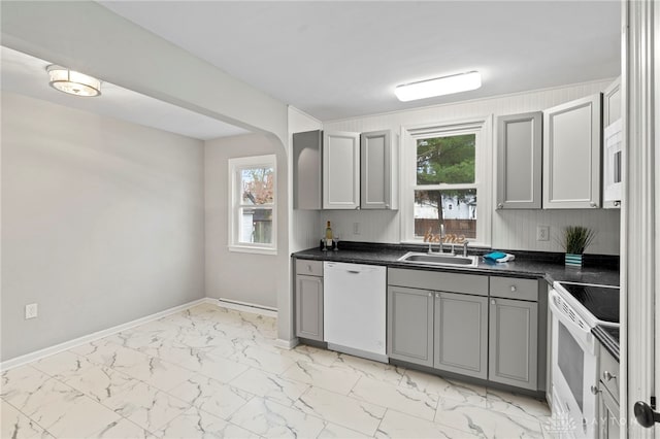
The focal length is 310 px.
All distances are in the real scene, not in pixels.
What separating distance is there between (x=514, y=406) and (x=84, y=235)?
4.24 metres

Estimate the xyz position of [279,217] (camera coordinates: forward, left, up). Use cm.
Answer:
(321, 52, 2)

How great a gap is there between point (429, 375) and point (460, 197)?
1685 millimetres

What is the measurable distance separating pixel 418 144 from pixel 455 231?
3.20 feet

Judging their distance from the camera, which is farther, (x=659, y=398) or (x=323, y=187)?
(x=323, y=187)

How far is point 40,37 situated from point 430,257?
9.96 ft

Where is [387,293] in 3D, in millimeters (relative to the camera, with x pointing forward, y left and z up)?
(2709, -504, -649)

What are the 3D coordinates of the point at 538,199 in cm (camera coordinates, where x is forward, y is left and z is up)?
(249, -169, 16)

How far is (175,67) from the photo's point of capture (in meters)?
1.98

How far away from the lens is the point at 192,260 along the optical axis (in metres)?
4.52

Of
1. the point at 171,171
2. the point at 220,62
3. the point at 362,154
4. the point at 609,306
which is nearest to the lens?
the point at 609,306

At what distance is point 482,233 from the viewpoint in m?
2.96

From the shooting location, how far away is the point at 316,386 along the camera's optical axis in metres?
2.43

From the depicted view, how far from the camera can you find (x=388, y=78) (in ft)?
8.16

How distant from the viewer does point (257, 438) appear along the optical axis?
74.1 inches

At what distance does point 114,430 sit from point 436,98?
3564mm

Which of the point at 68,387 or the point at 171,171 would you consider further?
the point at 171,171

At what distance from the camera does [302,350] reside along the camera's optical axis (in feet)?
10.2

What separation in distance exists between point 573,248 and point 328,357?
2.32 meters

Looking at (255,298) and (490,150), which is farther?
(255,298)

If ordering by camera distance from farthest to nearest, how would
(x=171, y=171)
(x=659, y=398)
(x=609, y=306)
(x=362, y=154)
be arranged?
(x=171, y=171) → (x=362, y=154) → (x=609, y=306) → (x=659, y=398)

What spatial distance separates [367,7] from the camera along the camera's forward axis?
1629 mm

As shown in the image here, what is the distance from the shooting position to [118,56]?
5.48 feet
